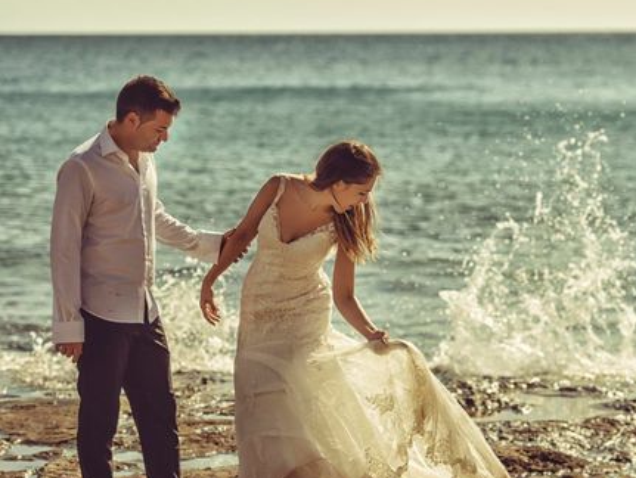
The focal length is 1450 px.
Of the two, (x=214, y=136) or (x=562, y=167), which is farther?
(x=214, y=136)

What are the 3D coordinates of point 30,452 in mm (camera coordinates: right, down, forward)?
(-1682, 1247, 8518)

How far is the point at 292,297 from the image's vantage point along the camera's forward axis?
6.72 metres

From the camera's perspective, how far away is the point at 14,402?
1014cm

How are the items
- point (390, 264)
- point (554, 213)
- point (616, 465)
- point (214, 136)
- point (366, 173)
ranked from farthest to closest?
1. point (214, 136)
2. point (554, 213)
3. point (390, 264)
4. point (616, 465)
5. point (366, 173)

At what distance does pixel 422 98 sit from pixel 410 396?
52.2 meters

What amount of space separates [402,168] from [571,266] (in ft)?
49.7

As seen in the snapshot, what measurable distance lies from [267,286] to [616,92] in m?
57.5

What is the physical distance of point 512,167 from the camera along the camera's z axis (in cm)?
2994

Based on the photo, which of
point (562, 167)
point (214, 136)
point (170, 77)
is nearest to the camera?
point (562, 167)

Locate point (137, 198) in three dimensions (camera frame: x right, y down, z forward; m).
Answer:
(-0.77, -0.17, 6.23)

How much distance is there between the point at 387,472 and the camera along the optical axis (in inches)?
263

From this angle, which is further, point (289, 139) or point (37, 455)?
point (289, 139)

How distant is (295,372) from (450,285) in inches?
380

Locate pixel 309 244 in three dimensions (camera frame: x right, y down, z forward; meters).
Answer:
(-0.04, 0.02, 6.68)

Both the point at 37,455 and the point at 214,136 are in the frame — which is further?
the point at 214,136

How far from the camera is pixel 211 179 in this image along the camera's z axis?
94.8 ft

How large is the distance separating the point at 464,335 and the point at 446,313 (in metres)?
2.11

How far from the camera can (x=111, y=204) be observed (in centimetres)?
618

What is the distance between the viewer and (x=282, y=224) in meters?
6.69

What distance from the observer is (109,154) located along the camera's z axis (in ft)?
20.1

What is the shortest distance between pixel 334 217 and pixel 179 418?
320 cm

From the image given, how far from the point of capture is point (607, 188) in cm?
2625
